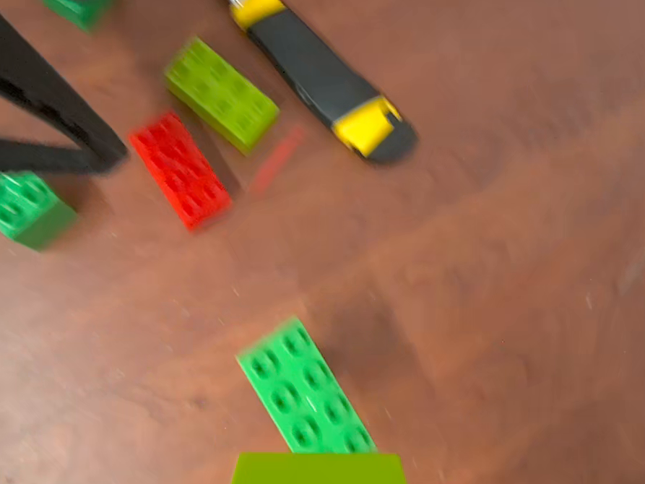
For a vector drawn from the green duplo brick located at column 18, row 201 to the green block located at column 206, row 81 in image coordinates, does its horizontal component point right or left?
Answer: right
Which direction, right or left, would the green duplo brick located at column 18, row 201 need to go to end up on the other side of the green block located at column 206, row 81 as seen by the camera?
Answer: right
